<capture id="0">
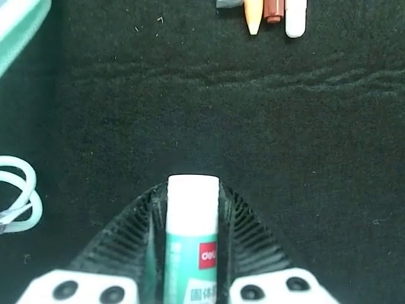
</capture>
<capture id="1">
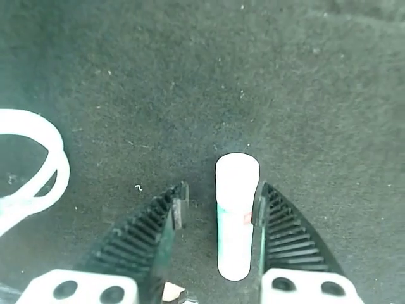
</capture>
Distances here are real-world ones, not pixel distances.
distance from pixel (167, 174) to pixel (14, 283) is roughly 0.179 m
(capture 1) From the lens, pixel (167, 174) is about 0.168 m away.
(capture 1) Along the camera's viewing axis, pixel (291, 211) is 0.107 m out.
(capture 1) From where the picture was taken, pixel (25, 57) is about 0.135 m away.
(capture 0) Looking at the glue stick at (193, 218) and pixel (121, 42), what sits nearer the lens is the glue stick at (193, 218).
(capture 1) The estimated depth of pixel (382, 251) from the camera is 0.191 m.
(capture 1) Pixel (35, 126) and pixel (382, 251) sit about 0.226 m from each other.
